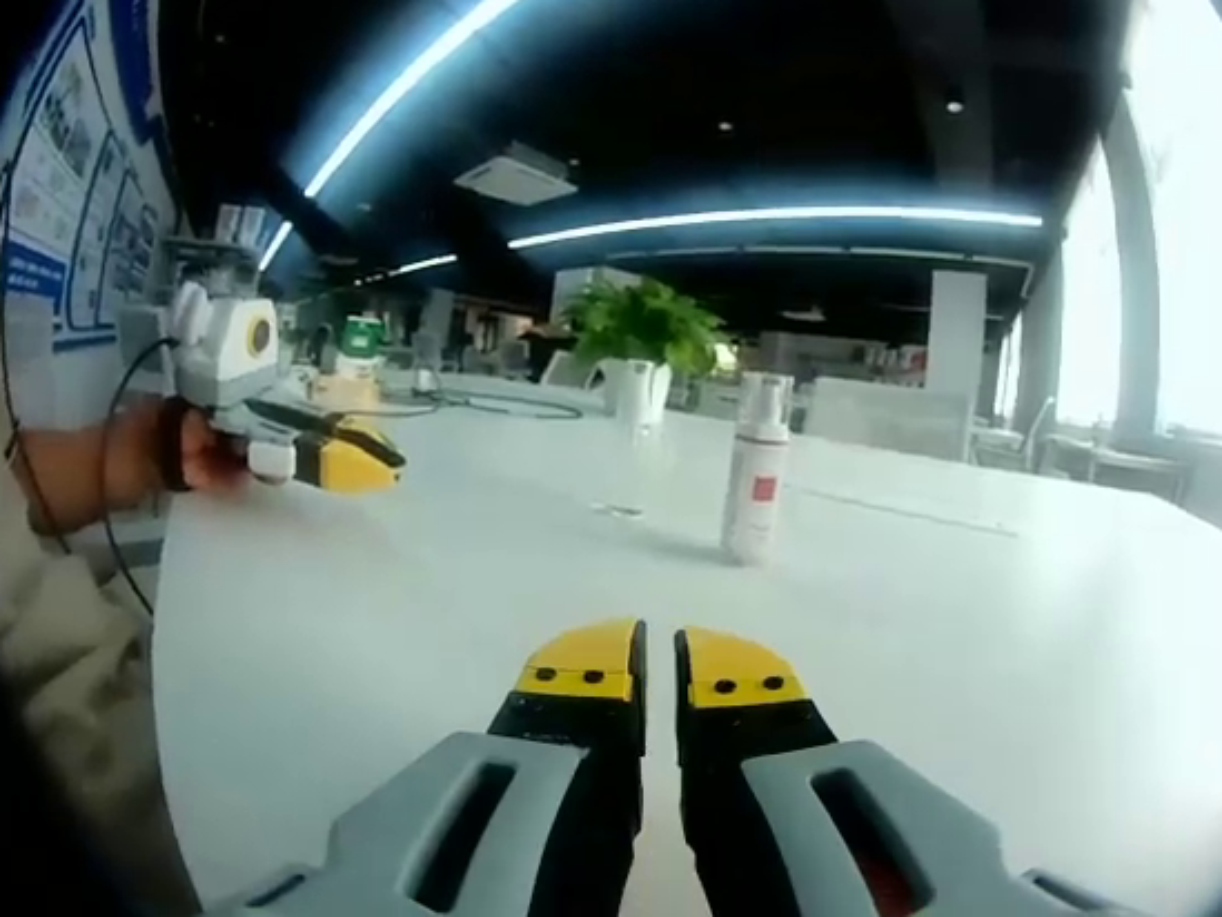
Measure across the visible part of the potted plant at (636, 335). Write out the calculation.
Physical span ≈ 25.0 cm
Opposite edges: (588, 287), (671, 370)
Span in pixels = √((671 - 588)² + (370 - 287)²) = 117 px
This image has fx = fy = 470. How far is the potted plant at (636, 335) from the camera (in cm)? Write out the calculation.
Distance = focal length · physical span / span in pixels = 470 · 25.0 / 117 = 100.4 cm
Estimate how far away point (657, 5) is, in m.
1.776
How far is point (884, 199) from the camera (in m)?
3.348
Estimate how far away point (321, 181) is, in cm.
334.6
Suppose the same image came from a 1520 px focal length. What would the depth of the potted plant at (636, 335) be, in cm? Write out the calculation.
Distance = focal length · physical span / span in pixels = 1520 · 25.0 / 117 = 324.8 cm
